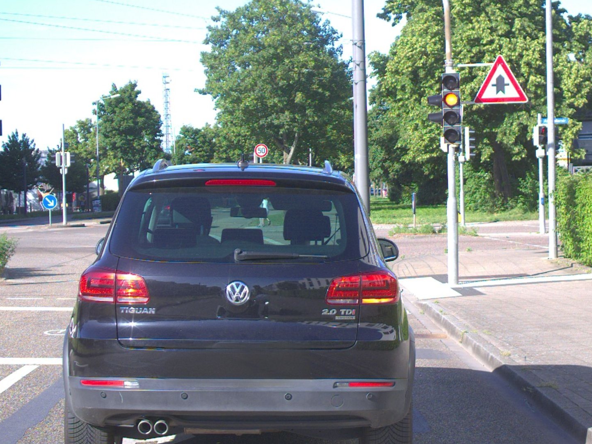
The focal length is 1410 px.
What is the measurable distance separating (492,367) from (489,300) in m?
6.36

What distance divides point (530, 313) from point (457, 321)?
102cm

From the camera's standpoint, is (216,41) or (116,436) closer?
(116,436)

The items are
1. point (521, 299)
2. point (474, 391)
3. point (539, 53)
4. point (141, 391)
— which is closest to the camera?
point (141, 391)

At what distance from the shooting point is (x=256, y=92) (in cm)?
6986

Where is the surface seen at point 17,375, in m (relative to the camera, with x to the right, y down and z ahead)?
(-2.30, 1.26, 11.61)

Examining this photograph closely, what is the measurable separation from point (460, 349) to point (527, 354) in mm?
1801

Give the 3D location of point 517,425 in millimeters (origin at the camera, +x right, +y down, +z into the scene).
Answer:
(1471, 1341, 9334)

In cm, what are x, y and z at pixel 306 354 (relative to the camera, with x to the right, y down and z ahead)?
(5, 63, 676)

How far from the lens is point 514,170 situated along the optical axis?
5429 centimetres

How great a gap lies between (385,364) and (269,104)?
62.9 meters

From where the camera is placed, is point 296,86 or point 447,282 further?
point 296,86

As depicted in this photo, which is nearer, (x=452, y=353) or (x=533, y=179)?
(x=452, y=353)

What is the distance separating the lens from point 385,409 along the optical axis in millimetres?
6866

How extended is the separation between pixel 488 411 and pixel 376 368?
331cm

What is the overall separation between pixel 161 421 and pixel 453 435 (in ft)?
8.81

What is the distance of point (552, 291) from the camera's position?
19.8m

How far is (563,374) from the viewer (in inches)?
434

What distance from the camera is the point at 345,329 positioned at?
22.6ft

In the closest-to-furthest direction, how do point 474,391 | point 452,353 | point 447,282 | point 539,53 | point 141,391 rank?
point 141,391
point 474,391
point 452,353
point 447,282
point 539,53

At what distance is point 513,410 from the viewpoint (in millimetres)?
10024

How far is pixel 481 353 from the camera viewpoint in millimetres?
13498

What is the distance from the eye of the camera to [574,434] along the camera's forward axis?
9.08m
